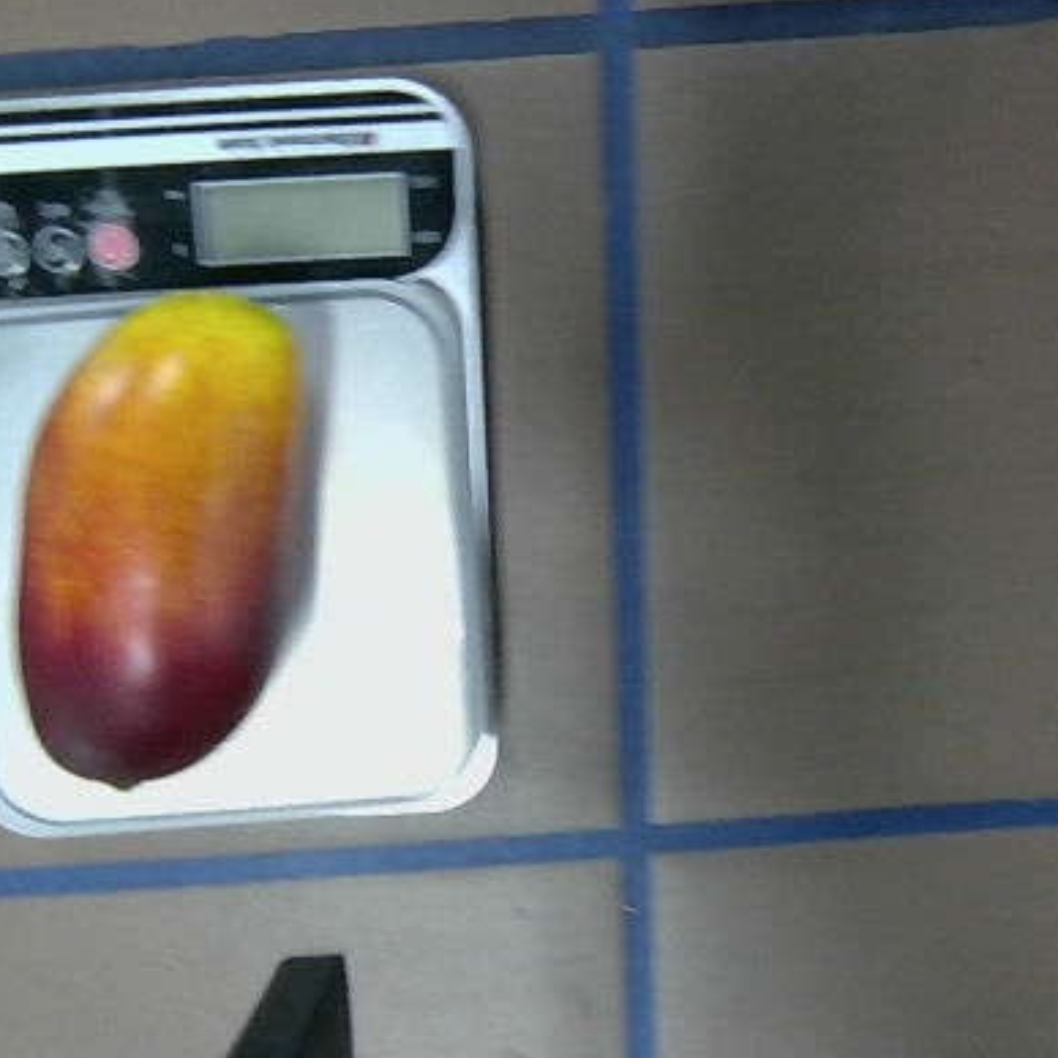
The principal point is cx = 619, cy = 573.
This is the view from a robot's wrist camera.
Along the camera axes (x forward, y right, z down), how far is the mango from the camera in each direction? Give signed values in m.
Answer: 0.308, -0.113, 0.008
